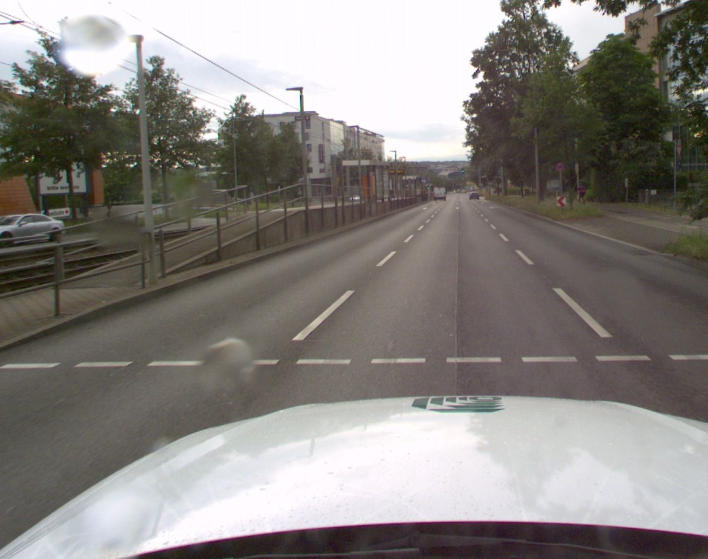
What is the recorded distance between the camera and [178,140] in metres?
49.8

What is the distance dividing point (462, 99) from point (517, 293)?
34.3 m

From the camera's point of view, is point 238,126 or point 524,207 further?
point 238,126

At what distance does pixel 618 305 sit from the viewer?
702 cm

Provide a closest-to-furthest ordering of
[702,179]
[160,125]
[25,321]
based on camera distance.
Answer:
1. [25,321]
2. [702,179]
3. [160,125]

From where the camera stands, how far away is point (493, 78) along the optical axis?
36052 millimetres

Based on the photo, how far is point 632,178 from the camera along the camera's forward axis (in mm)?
37652

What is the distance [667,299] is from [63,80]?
39144 mm

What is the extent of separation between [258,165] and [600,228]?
54.9 meters

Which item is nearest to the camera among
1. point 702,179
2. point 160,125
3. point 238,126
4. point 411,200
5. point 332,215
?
point 702,179

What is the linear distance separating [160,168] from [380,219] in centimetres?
2330

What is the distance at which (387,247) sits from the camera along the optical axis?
15.8 metres

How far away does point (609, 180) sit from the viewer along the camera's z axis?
134 feet

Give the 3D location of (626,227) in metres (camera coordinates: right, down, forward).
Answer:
(11.01, -1.95, 20.66)

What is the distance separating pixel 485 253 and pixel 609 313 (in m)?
7.18

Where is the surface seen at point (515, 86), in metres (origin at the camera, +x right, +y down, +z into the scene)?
(10.81, -12.70, 34.34)

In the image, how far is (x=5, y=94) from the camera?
3013 cm

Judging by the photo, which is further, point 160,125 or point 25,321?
point 160,125

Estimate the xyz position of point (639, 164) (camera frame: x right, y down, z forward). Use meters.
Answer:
(21.40, -8.28, 37.55)

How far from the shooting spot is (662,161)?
1468 inches

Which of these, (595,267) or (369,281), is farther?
(595,267)

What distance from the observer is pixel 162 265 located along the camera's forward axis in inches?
419

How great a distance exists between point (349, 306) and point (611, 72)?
39644 mm
